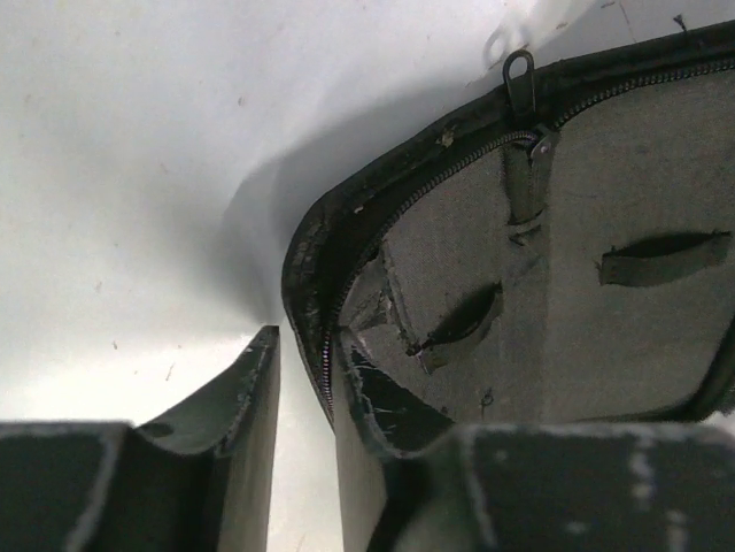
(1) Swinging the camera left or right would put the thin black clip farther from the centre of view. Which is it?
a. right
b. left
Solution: b
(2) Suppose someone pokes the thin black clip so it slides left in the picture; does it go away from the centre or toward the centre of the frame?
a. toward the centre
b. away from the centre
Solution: a
